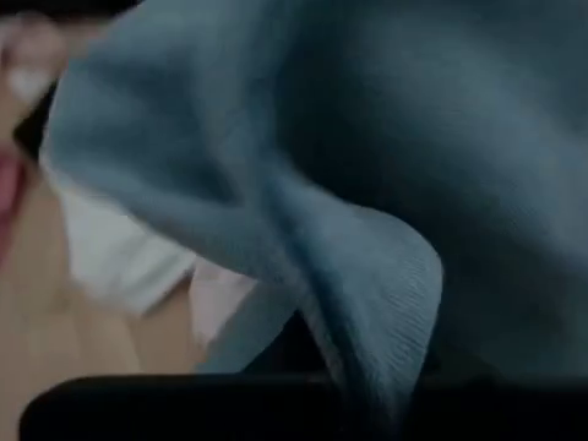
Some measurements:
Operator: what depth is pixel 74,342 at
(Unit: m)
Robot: Pixel 74,342 sits about 0.377 m away.
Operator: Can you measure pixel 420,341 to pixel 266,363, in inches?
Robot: Roughly 1.0 in.
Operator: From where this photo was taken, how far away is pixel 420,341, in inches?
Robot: Roughly 2.6 in from the viewpoint.
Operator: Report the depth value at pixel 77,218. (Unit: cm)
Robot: The depth is 42.4 cm.
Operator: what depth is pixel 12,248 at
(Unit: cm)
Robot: That's 41.3 cm.
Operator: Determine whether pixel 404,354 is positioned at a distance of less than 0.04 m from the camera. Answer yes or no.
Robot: no
